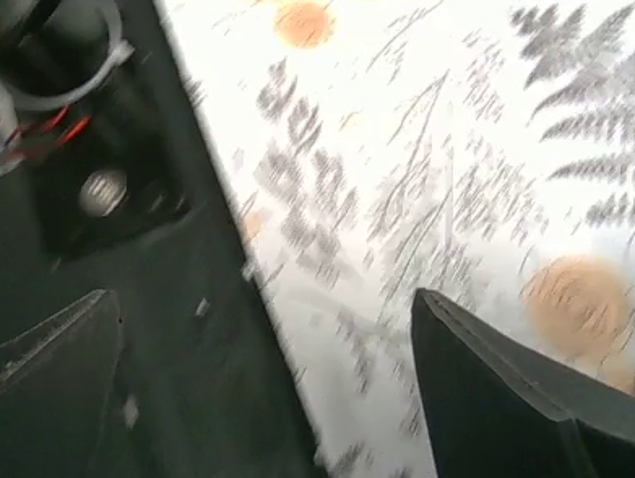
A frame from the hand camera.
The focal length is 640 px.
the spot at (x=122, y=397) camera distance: 27.0 centimeters
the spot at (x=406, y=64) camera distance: 29.5 centimeters
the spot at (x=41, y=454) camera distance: 9.7 centimeters
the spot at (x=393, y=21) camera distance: 30.1 centimeters
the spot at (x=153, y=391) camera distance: 26.9 centimeters
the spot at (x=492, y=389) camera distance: 9.7 centimeters
